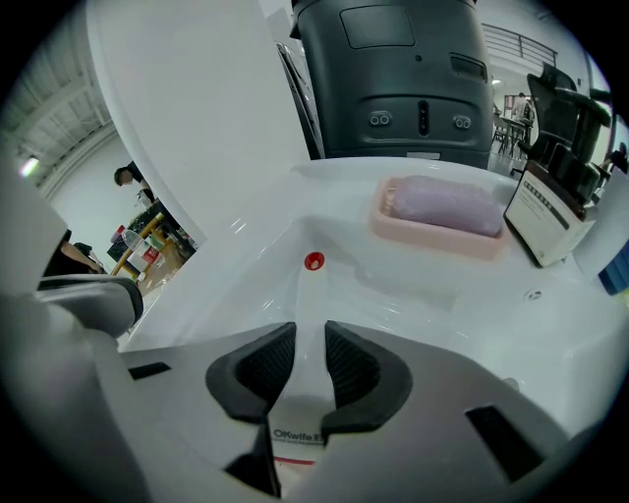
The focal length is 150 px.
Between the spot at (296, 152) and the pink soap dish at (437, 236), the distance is 24.6 cm.
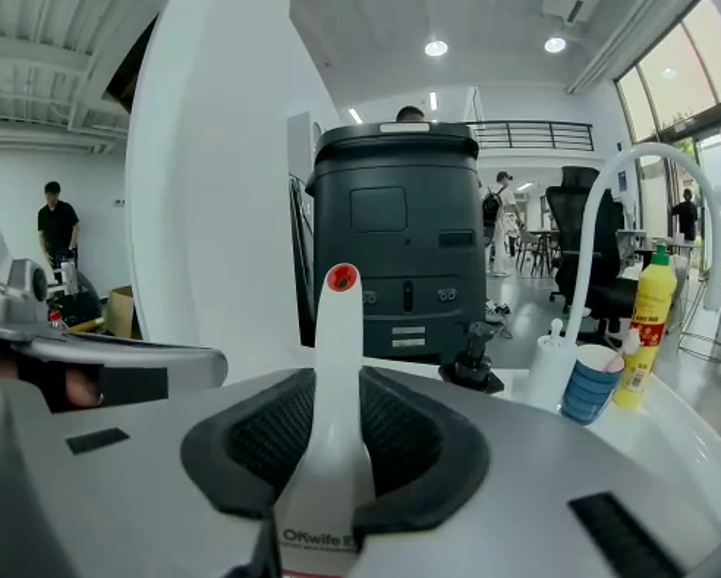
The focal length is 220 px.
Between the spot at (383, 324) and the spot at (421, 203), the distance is 36.6 cm.
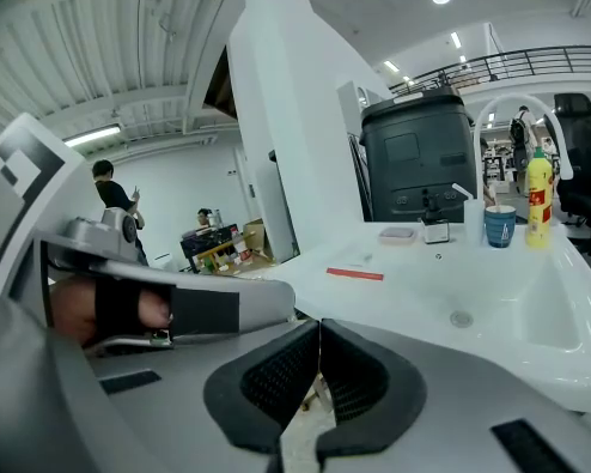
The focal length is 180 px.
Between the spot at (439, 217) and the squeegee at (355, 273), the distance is 28.8 cm.
